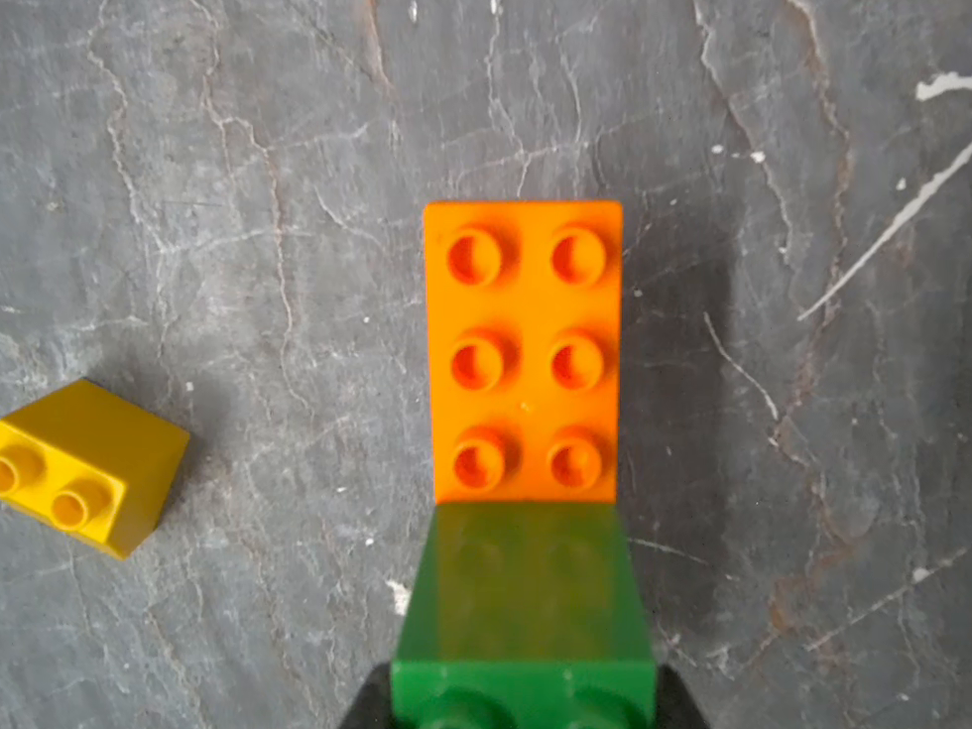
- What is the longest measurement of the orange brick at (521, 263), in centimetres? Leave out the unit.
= 4.6
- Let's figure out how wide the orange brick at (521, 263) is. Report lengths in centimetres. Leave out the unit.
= 3.1
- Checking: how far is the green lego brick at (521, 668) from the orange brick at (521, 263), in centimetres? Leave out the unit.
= 5.4
